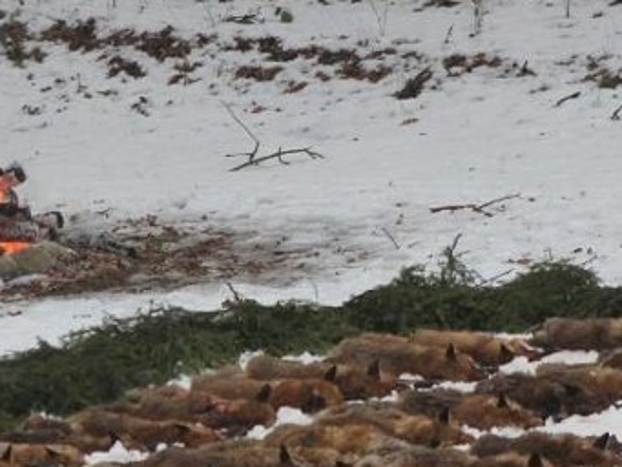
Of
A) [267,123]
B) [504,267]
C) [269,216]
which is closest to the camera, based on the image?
[504,267]

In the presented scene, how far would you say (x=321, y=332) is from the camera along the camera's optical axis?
22726 millimetres

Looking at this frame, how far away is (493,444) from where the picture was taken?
18.2 meters

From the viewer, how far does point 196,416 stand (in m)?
19.9

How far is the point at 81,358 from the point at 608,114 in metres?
14.1

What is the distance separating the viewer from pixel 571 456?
1775 centimetres

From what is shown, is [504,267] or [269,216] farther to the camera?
[269,216]

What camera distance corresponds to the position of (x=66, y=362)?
21913 mm

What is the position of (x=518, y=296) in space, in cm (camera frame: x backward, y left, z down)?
(-2360, -107, 33)

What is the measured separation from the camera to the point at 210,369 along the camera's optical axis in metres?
21.7

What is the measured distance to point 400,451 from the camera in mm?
18012

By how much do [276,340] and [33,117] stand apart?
17.6 meters

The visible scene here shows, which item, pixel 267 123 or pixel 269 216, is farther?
pixel 267 123

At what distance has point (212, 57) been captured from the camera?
41.5 metres

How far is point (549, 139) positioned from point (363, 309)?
11.4 m

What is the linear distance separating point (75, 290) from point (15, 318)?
1552mm

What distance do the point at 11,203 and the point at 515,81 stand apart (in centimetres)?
843

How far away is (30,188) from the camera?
115 ft

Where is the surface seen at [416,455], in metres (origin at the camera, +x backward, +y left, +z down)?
(-17.72, -0.41, 0.86)

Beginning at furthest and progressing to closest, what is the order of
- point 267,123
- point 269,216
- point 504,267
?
point 267,123
point 269,216
point 504,267

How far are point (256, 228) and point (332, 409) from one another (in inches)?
433

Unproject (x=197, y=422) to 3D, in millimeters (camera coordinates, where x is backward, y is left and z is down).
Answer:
(-19757, 490, 819)
